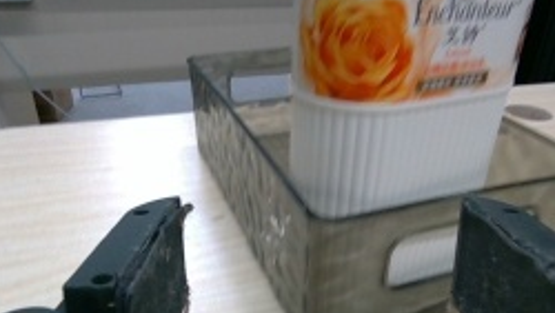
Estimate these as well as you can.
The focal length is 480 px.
(1) Which is nearer to us in this shot, point (180, 7) or the bin at (314, 251)?
(a) point (180, 7)
(b) the bin at (314, 251)
Solution: b
(2) Which is closer to where the photo was taken from, point (291, 265) or point (347, 67)?
(a) point (291, 265)
(b) point (347, 67)
Solution: b
(3) Please tell me the depth of point (14, 205) as seen from the camera.
(a) 67.1 centimeters
(b) 33.3 centimeters
Solution: b
(4) Relative to the camera, is point (105, 112) farther off than point (34, 152)?
(a) No
(b) Yes
Solution: b
(5) how about point (3, 89), is it farther than 66 centimeters from the camera
(a) Yes
(b) No
Solution: a
